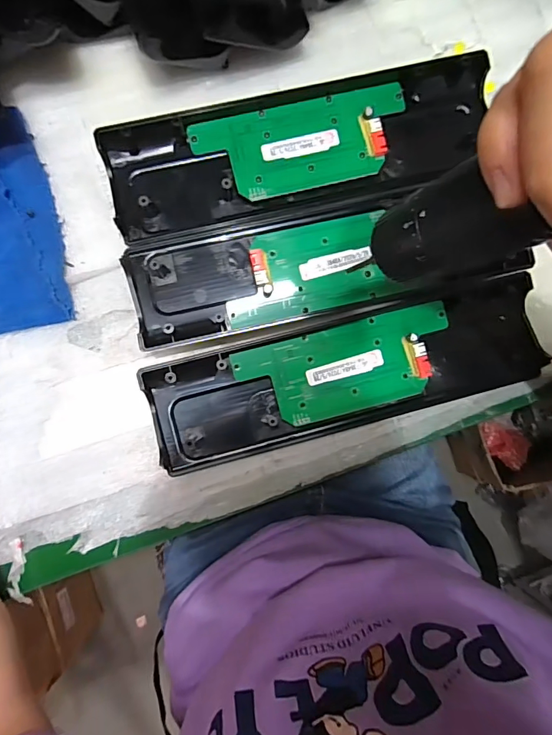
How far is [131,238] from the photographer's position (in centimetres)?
27.8

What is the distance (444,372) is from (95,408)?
223 millimetres

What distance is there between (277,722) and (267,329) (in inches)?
8.59

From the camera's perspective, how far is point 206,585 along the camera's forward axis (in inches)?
15.96

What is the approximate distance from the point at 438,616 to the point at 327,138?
308 mm

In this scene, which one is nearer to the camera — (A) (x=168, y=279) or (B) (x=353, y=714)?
(B) (x=353, y=714)

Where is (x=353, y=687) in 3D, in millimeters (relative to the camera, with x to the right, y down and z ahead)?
(44, 181, 243)

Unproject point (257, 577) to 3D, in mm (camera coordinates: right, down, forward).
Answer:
(-16, 181, 373)

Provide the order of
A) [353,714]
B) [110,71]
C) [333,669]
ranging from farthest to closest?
[110,71] > [333,669] > [353,714]

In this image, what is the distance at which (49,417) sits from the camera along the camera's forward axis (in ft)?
0.886

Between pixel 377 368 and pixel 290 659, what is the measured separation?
0.622 feet

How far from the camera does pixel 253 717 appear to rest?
0.233 metres

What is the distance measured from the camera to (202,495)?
28.1 cm

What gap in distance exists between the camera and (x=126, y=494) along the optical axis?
0.274m

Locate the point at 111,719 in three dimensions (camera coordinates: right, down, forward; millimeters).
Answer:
(-360, 772, 939)

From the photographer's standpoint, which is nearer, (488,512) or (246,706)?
(246,706)

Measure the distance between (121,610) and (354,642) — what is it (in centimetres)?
93.2

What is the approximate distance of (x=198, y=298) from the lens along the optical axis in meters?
0.285

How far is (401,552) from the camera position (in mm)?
377

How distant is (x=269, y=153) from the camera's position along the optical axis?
283mm

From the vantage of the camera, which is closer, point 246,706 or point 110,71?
point 246,706

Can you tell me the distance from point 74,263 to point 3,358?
74 millimetres

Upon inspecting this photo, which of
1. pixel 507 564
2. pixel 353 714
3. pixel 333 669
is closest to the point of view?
pixel 353 714
